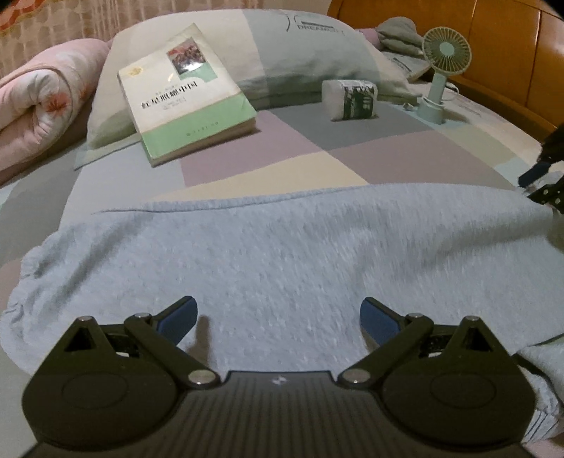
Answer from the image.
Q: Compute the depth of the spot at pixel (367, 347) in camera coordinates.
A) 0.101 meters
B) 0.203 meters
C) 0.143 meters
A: C
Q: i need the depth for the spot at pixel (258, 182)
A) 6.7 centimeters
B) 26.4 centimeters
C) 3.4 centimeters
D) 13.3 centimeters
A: B
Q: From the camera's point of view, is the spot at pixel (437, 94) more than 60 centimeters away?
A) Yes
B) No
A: B
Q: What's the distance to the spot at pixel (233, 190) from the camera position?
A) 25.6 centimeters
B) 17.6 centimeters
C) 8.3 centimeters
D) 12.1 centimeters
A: A
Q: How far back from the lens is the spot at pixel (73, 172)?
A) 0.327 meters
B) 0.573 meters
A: A
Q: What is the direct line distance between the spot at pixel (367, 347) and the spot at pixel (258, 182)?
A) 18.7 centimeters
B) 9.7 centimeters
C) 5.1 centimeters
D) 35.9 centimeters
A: A
